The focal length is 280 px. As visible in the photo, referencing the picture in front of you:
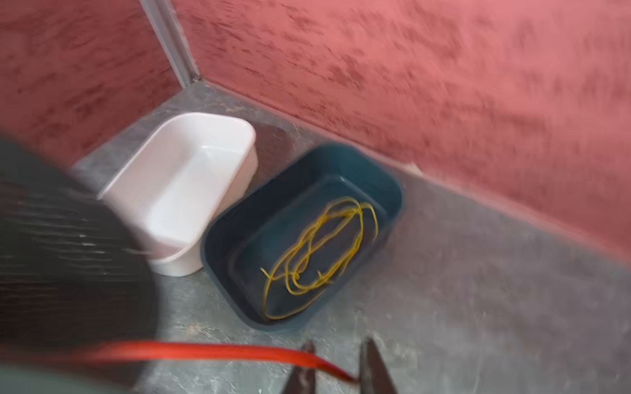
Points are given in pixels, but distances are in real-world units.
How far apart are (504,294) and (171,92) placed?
0.768 m

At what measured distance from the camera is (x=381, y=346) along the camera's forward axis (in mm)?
316

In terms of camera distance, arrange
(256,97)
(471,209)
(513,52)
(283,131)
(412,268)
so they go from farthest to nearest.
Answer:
(256,97) → (283,131) → (471,209) → (412,268) → (513,52)

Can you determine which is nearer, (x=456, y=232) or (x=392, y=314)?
(x=392, y=314)

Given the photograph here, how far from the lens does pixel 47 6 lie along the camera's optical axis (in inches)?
18.87

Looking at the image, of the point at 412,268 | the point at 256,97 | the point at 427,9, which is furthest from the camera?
the point at 256,97

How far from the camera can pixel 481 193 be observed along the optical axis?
422 millimetres

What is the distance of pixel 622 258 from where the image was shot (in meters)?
0.343

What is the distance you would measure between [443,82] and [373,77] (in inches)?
3.98

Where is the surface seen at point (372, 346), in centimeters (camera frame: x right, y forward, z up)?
(1.8, 8.8, -4.4)

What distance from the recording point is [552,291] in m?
0.328

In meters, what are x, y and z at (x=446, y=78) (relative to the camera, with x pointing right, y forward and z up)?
(0.167, 0.346, 0.141)

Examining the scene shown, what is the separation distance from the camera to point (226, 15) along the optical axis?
51.4 cm

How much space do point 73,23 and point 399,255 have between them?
0.648m

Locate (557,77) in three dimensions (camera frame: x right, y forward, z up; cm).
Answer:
(25.1, 27.6, 11.7)

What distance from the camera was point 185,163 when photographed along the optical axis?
50.8 cm

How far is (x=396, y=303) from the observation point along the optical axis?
0.341 m

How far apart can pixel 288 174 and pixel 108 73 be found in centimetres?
45.2

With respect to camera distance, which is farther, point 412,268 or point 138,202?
point 138,202

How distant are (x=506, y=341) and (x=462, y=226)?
0.469ft

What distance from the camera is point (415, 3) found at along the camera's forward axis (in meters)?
0.312

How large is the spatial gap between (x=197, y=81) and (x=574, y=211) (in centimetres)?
73.2
